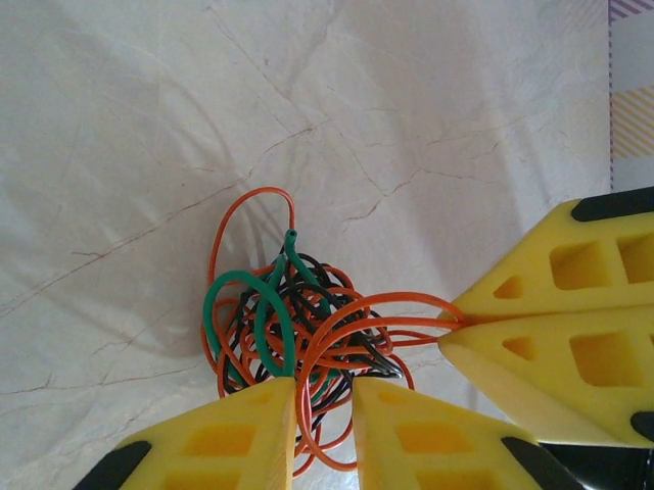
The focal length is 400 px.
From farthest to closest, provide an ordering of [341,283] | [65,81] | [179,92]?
1. [341,283]
2. [179,92]
3. [65,81]

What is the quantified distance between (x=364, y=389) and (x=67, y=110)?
11.0 centimetres

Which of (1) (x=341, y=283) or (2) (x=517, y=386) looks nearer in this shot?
(2) (x=517, y=386)

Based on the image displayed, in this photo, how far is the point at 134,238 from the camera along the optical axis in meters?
0.13

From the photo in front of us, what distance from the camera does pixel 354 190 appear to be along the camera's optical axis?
0.19 meters

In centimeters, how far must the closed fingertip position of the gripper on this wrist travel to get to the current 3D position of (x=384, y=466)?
3.7

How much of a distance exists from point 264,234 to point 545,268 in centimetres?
10.3

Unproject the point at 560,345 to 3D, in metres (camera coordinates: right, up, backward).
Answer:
(0.048, -0.020, -0.080)

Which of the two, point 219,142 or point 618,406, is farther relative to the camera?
point 219,142

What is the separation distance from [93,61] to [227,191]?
0.06 metres

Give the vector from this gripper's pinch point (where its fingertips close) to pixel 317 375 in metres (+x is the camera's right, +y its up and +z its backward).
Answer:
(-0.002, -0.006, -0.036)

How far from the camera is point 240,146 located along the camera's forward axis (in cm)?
15.0

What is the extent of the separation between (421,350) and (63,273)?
19.0cm

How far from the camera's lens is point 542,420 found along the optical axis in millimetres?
86

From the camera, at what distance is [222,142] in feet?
0.48

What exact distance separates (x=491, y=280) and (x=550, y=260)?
0.047 ft

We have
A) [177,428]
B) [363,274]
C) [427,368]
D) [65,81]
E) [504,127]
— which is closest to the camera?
[177,428]

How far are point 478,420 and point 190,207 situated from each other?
0.360 feet

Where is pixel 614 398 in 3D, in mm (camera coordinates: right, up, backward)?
(54, -28, -74)

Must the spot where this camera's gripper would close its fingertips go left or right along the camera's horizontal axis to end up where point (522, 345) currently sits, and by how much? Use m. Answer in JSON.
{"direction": "right", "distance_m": 0.042}

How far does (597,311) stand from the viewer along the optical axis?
0.263 ft

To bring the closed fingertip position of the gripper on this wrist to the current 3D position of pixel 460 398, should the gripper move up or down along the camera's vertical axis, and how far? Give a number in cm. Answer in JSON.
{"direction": "down", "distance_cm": 6.9}

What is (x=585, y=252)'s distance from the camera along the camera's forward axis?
0.09 meters

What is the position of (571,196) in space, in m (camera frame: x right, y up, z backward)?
(0.254, 0.051, -0.404)

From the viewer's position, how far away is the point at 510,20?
0.29 m

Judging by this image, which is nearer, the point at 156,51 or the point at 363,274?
the point at 156,51

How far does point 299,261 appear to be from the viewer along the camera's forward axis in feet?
0.44
